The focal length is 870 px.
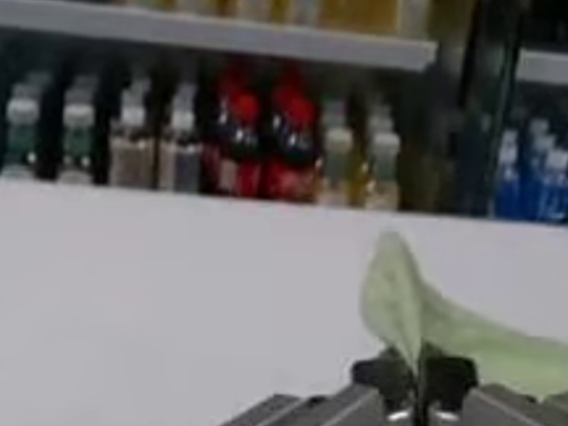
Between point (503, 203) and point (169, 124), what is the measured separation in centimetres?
50.4

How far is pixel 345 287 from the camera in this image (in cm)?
41.8

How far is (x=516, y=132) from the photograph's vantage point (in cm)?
137.6

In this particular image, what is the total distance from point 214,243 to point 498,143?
807 mm

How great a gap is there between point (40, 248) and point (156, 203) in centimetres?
7.1

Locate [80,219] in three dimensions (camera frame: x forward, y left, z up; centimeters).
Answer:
(44.3, 10.0, -0.3)

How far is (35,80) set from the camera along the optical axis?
1.286 m

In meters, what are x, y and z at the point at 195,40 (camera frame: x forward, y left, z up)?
(1.152, 0.114, 0.228)

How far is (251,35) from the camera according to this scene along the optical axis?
45.36 inches

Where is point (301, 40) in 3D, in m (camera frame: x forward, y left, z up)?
(1.157, -0.025, 0.231)

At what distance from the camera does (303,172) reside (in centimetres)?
124.9

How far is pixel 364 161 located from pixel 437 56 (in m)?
0.199

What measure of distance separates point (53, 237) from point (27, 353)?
0.086m

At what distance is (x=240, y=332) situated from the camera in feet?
1.240

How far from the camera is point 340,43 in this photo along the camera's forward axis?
3.808ft

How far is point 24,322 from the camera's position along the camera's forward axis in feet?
1.203

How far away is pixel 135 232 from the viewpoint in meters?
0.439

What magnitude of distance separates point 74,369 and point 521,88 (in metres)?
1.258
